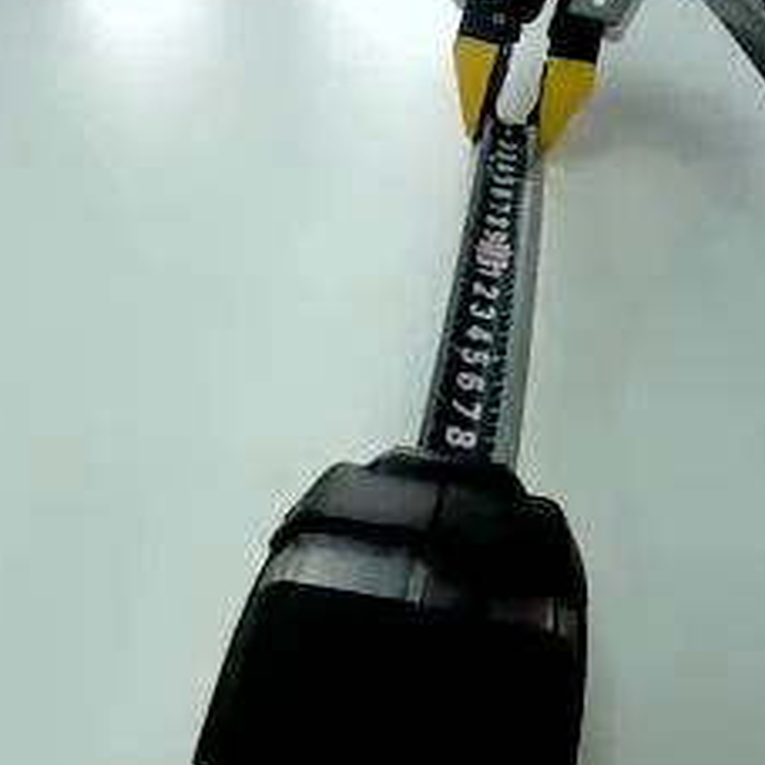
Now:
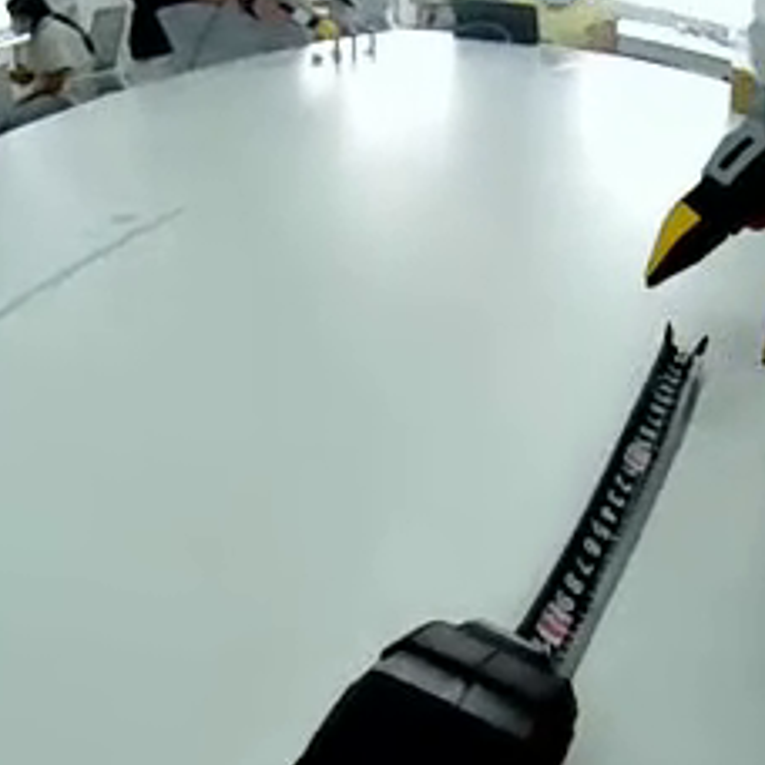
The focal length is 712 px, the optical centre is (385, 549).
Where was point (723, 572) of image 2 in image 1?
[633, 337]
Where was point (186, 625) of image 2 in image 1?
[21, 568]
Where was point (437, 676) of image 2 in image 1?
[369, 561]
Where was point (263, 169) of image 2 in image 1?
[6, 51]
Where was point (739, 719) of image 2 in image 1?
[706, 501]
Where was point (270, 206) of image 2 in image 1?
[18, 82]
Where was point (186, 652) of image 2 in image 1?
[30, 601]
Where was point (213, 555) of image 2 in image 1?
[30, 471]
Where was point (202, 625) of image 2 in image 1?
[40, 561]
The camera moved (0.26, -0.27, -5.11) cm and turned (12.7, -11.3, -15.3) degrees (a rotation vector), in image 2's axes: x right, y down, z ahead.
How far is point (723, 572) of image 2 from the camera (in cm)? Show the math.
Same point in image 1: (633, 337)
Lens distortion: too large to triangulate
Depth ≈ 26.2 cm
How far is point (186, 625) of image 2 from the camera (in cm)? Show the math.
Same point in image 1: (21, 568)
Lens distortion: too large to triangulate
Depth ≈ 24.6 cm
